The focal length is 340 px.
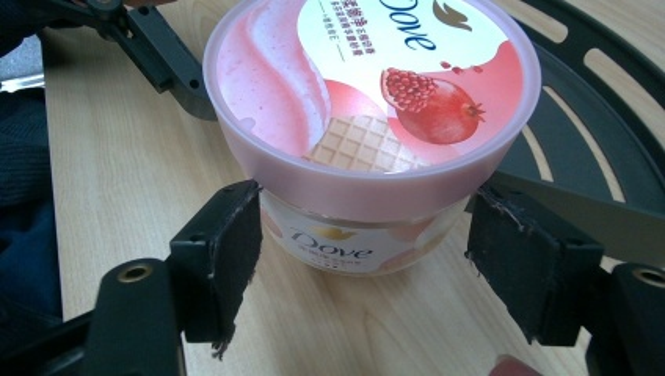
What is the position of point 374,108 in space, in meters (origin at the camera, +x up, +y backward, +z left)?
(0.018, -0.078, -0.010)

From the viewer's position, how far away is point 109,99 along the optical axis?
0.765 feet

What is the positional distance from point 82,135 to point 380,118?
0.722 feet

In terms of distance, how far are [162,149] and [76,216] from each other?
0.059 meters

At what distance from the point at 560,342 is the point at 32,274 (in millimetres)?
250

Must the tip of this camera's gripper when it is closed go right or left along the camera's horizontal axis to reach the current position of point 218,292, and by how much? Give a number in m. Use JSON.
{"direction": "left", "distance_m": 0.030}

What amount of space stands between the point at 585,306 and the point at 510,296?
15 mm

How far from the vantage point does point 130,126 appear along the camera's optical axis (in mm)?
221

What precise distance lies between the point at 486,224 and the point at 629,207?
0.382 feet

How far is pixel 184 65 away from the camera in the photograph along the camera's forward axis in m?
0.151

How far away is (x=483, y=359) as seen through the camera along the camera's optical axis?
15.3cm

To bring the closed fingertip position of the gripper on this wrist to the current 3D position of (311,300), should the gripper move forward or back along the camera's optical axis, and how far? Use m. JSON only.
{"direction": "forward", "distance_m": 0.052}

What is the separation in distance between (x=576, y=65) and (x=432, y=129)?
0.848 feet

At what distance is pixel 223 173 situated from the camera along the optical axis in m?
0.203

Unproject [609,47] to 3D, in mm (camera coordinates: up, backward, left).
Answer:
(97, -234, -192)

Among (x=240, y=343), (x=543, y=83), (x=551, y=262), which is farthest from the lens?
(x=543, y=83)

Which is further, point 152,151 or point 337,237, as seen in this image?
point 152,151

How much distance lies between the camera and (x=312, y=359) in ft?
0.494

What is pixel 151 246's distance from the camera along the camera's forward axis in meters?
0.176

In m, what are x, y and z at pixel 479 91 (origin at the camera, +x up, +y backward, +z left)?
(0.022, -0.079, -0.034)

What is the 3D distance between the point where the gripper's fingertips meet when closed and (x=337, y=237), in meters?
0.025

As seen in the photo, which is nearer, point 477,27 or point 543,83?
point 477,27

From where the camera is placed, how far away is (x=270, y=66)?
0.278ft

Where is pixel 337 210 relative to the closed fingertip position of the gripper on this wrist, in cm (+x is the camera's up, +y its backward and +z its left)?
(0.1, 3.5, 0.7)

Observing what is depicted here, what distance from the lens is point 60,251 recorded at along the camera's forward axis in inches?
6.81

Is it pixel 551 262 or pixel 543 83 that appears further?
pixel 543 83

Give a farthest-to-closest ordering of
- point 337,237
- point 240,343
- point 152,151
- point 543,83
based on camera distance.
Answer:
point 543,83 > point 152,151 > point 240,343 > point 337,237
